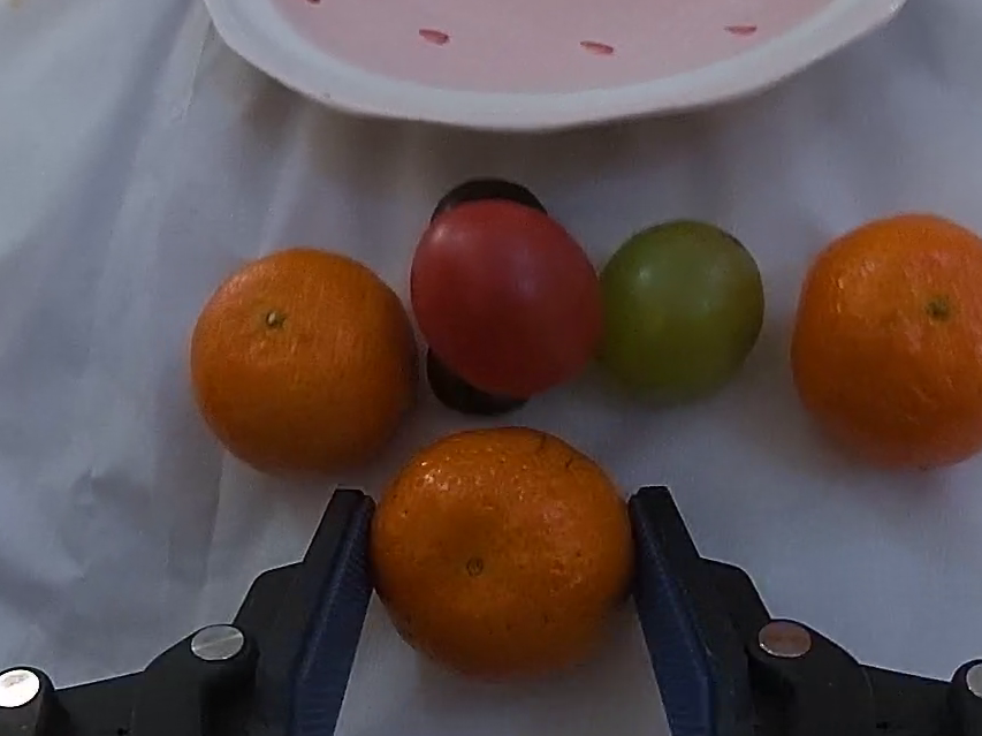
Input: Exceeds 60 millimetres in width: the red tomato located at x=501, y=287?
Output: No
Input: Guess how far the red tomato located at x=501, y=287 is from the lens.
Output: 108 millimetres
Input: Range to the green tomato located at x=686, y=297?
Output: 114 millimetres
